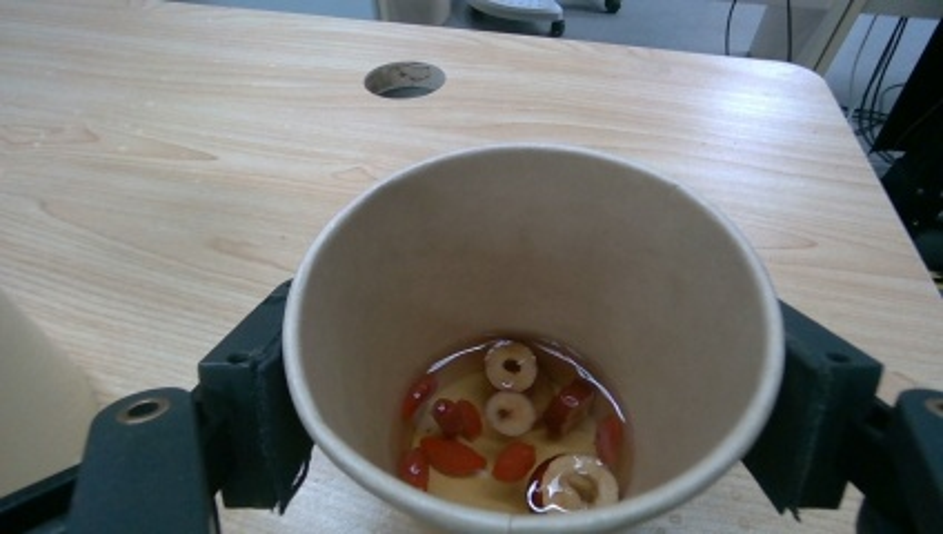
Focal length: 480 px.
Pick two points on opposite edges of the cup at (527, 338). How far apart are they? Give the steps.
Real size ≈ 6.9 cm
Edges: (285, 338), (781, 338)
Apparent size = 781 - 285 = 496 px
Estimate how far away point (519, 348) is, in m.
0.13
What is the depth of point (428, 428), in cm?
12.2
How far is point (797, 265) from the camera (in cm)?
18.7
